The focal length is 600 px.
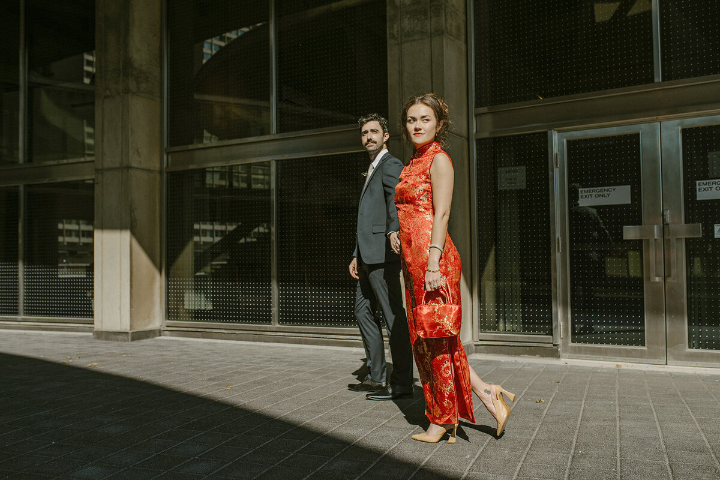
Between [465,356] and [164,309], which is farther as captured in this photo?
[164,309]

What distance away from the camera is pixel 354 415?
13.3 ft

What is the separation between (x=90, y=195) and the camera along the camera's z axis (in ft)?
30.0

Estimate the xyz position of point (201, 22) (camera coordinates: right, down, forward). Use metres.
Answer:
(-2.28, -3.14, 8.68)

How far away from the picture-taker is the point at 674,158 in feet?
19.3

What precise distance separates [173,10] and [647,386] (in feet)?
25.9

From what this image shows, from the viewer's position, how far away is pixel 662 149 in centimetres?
592

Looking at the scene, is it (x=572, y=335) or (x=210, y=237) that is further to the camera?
(x=210, y=237)

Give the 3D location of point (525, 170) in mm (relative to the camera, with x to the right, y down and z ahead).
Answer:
(1803, -762, 6562)

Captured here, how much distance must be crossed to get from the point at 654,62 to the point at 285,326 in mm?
5134

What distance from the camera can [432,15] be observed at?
21.5ft

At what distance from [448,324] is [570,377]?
2.61m

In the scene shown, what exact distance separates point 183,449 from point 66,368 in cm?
328

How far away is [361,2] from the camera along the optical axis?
750 centimetres

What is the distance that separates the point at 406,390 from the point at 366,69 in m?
4.29

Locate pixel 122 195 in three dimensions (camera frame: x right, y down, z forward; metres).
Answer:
(-3.27, -0.61, 8.26)

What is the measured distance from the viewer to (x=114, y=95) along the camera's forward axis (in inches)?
330

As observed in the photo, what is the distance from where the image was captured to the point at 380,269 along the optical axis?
460 centimetres

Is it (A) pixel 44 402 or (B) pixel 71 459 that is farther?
(A) pixel 44 402

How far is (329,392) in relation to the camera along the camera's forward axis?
480 centimetres

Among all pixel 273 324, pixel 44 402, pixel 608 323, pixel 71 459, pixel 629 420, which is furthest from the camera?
pixel 273 324

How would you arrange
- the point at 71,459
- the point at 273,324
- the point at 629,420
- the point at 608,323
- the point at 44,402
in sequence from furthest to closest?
the point at 273,324
the point at 608,323
the point at 44,402
the point at 629,420
the point at 71,459

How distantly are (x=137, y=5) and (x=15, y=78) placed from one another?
3045mm
